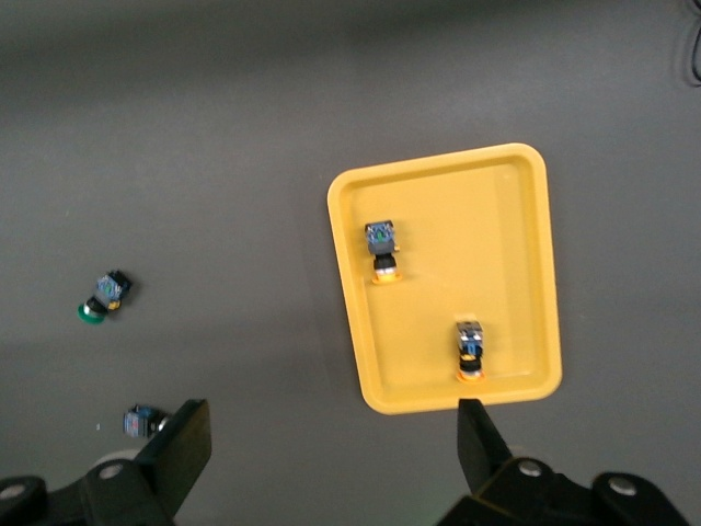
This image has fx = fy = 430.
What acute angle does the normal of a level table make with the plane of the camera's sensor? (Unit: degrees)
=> 76
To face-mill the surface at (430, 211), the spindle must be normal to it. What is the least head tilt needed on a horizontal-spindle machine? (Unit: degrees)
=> 89
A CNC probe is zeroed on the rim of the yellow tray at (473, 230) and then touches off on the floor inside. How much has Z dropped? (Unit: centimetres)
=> 2.8
